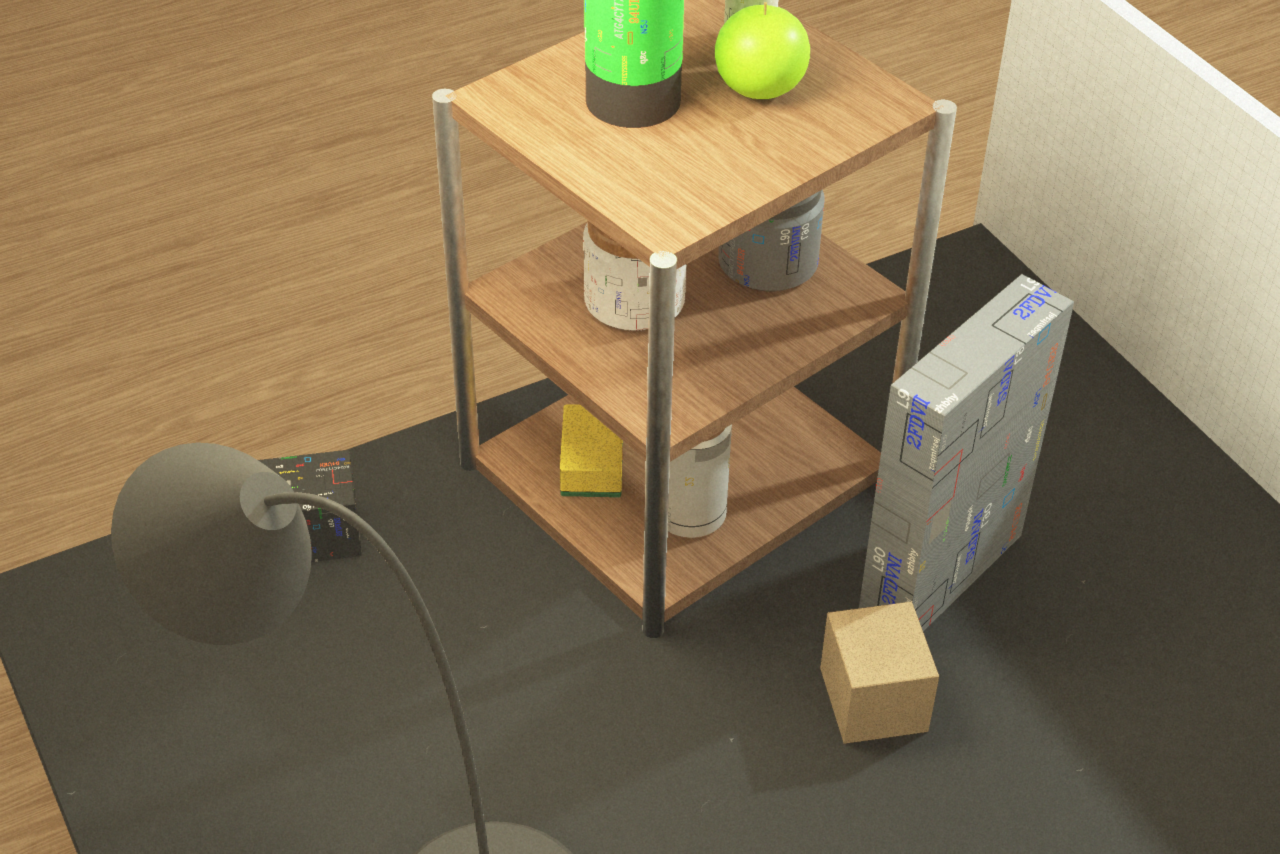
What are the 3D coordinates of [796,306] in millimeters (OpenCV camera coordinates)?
(135, -104, 1657)

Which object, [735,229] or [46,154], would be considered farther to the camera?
[46,154]

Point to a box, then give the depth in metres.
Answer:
(963, 451), 1.536 metres

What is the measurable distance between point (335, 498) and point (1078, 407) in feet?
2.402

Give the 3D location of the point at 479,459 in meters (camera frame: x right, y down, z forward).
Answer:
(-0.151, 0.031, 1.802)

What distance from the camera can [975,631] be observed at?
1.683 meters

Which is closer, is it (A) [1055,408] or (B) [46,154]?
(A) [1055,408]

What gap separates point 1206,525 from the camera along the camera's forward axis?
177.7cm

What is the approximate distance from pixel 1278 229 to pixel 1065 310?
0.254m

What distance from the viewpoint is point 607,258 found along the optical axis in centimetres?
158.0

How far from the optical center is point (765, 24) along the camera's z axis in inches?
58.40

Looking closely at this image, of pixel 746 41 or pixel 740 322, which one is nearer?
pixel 746 41

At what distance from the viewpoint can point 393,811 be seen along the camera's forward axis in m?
1.542

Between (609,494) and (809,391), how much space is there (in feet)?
0.840

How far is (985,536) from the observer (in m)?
1.685

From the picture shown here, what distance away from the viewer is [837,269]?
5.556ft

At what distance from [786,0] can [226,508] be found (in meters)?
2.817

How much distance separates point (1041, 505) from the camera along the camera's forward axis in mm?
1792
